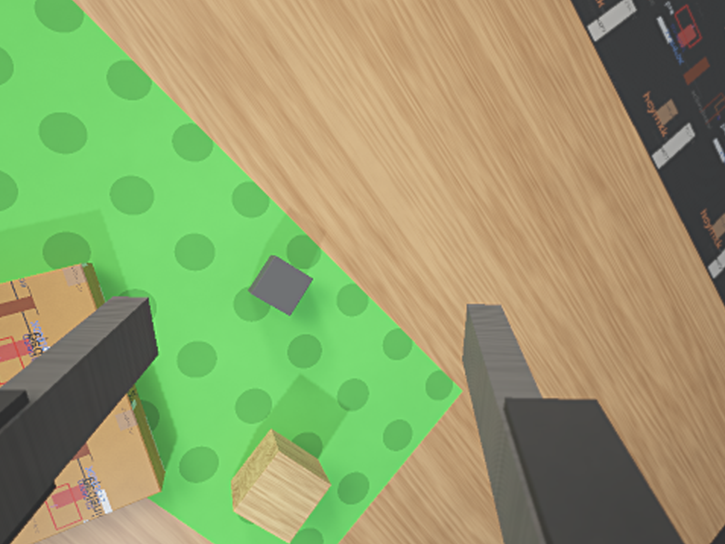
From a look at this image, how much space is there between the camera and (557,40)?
431mm

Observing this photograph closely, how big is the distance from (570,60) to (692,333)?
1.019 feet

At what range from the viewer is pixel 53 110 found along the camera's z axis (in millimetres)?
326

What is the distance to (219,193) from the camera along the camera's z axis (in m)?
0.35

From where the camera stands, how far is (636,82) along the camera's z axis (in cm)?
122.4

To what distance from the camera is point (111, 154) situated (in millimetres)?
336

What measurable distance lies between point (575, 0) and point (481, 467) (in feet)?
3.89

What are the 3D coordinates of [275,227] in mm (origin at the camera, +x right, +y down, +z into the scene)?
(-63, -33, 367)

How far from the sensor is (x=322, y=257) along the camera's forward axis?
378 millimetres

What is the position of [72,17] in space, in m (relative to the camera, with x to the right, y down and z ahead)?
(-0.181, -0.160, 0.326)

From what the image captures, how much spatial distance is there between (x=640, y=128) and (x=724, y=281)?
1.745ft

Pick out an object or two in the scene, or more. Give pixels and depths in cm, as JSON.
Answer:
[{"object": "box", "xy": [3, 345], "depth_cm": 29.7}, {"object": "block", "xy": [280, 284], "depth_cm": 33.9}, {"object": "cube", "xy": [278, 487], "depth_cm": 33.0}]

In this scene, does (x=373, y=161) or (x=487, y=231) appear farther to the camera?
(x=487, y=231)

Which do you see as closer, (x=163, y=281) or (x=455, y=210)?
(x=163, y=281)

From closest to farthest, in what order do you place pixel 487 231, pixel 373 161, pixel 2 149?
pixel 2 149
pixel 373 161
pixel 487 231

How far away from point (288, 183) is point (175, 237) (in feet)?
0.28

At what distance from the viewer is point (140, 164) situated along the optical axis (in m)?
0.34

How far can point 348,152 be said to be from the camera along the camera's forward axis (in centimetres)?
38.1
